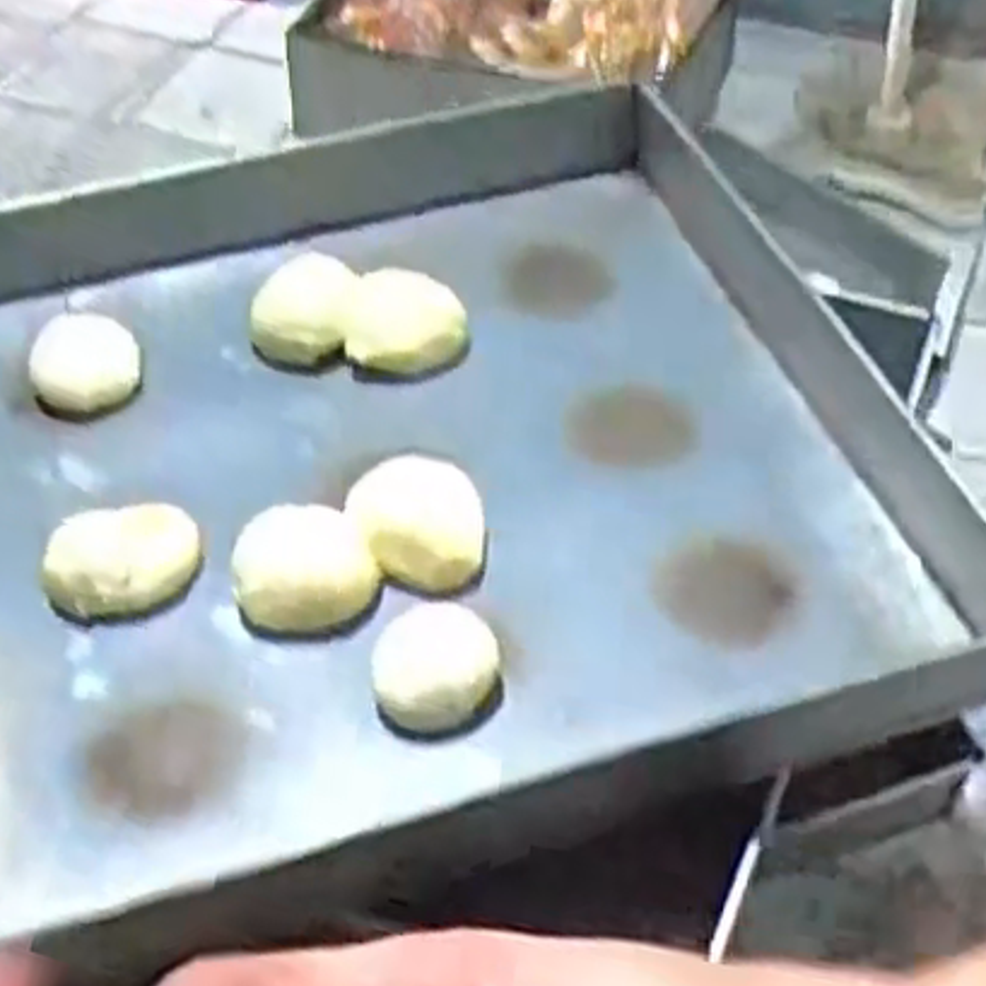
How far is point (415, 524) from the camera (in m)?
0.672
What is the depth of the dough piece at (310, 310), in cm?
79.6
